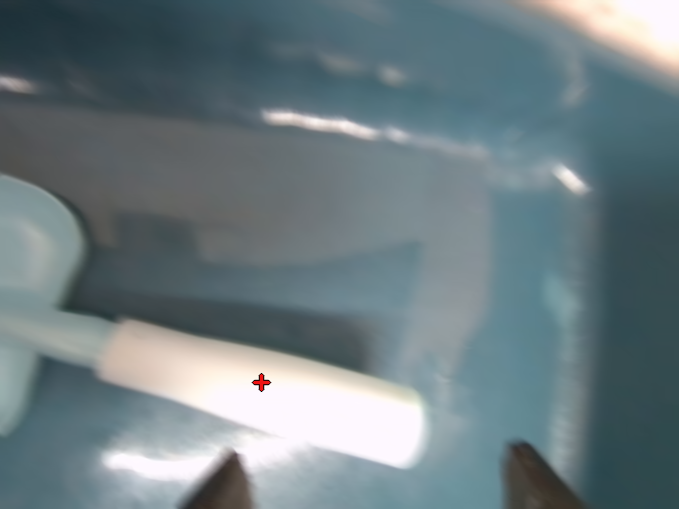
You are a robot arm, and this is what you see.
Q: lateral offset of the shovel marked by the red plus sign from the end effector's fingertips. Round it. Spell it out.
Four centimetres left.
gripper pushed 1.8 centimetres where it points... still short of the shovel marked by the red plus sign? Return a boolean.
True
